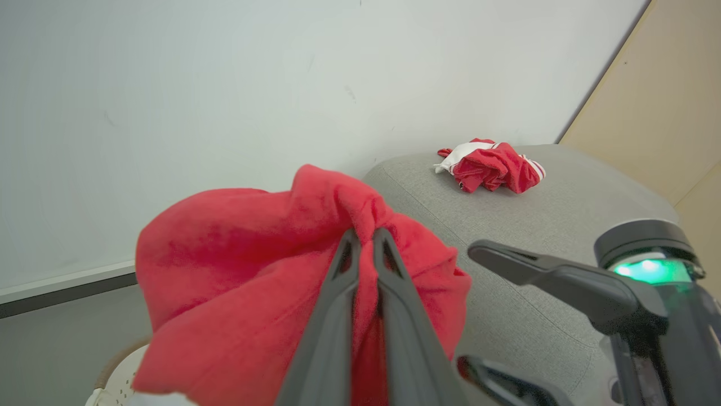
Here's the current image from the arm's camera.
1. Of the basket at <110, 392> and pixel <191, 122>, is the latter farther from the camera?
Yes
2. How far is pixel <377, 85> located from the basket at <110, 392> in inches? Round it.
Somewhere around 28 inches.
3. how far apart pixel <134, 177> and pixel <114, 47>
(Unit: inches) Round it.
About 8 inches, straight-line.
